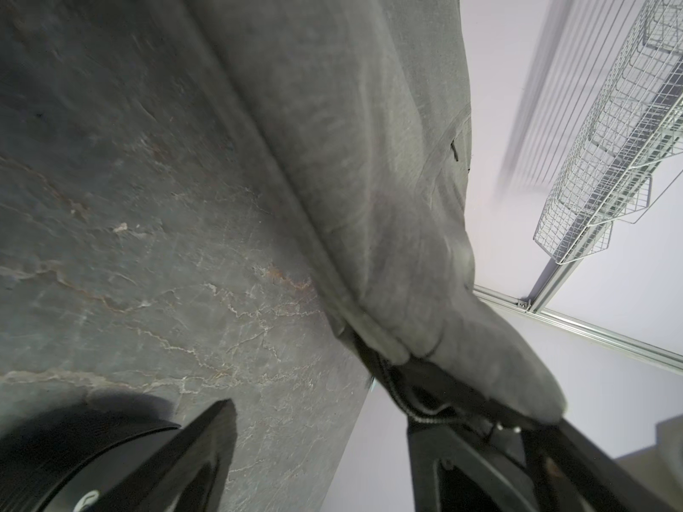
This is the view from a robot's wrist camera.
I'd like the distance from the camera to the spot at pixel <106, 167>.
5.5 in
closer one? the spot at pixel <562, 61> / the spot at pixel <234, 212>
the spot at pixel <234, 212>
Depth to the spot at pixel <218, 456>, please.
3.6 in
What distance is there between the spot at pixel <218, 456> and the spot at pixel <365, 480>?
33.2 in
